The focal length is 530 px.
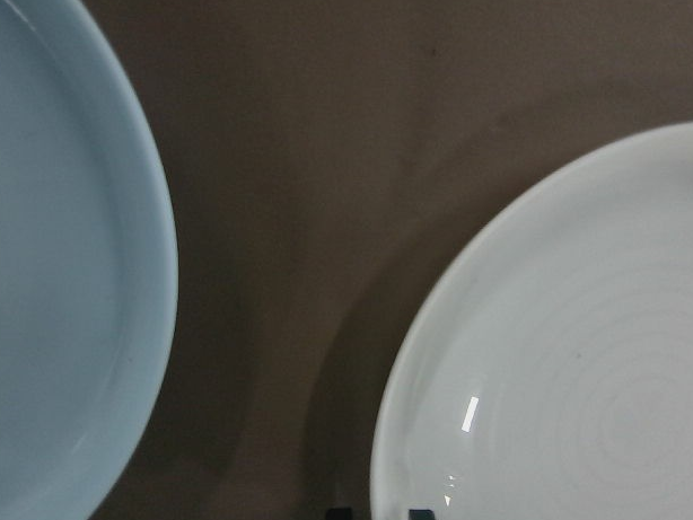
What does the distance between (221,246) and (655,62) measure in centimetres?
13.3

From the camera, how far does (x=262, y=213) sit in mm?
141

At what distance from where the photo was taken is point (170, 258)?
126 mm

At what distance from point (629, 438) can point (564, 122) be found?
96 mm

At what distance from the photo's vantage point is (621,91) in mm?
153

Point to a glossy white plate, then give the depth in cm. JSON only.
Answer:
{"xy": [570, 371], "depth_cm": 15.3}

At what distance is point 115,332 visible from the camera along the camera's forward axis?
13.4 centimetres

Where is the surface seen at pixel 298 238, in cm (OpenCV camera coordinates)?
(-1.3, -0.6, 14.4)

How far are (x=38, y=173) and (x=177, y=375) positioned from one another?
0.061m

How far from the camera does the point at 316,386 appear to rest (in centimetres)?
15.1

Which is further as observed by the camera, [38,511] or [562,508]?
[562,508]

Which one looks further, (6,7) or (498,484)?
(498,484)

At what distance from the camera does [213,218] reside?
0.456 feet

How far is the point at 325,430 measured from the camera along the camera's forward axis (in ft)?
0.505

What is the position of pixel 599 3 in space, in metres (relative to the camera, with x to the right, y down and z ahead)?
(0.070, -0.071, 0.148)

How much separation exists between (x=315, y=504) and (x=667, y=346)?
0.373 ft

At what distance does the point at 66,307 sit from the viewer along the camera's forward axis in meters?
0.132
